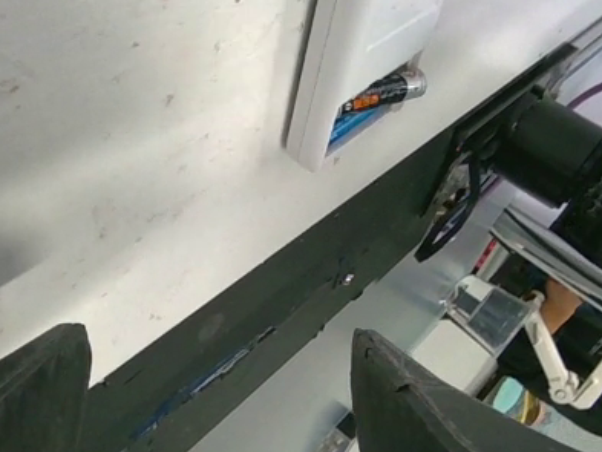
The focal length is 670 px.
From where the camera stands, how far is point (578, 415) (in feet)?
5.10

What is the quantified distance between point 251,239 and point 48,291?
101 millimetres

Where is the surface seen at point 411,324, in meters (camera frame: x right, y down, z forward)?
(0.125, 0.114, 0.773)

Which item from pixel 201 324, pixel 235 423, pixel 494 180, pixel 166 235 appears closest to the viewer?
pixel 166 235

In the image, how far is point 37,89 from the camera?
12.6cm

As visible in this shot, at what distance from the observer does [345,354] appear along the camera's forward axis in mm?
570

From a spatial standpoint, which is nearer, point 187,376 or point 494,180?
point 187,376

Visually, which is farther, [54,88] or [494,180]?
[494,180]

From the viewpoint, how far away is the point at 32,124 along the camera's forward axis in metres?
0.13

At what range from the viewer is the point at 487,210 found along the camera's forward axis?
0.70 meters

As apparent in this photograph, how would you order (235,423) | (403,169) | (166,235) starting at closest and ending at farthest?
(166,235), (403,169), (235,423)

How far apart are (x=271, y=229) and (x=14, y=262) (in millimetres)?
128

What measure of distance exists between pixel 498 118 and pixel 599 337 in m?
1.25

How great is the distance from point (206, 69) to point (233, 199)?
6.3cm

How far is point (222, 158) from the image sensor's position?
0.20 metres

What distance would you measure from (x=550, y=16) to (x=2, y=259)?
0.38 meters

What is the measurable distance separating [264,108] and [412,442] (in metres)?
0.13

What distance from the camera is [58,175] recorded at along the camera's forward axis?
144 millimetres

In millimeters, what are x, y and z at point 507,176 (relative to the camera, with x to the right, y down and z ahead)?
(145, -34, 486)

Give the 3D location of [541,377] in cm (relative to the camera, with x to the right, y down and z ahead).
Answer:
(55.6, 35.4, 157.7)

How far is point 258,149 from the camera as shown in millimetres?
216

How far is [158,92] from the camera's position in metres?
0.16
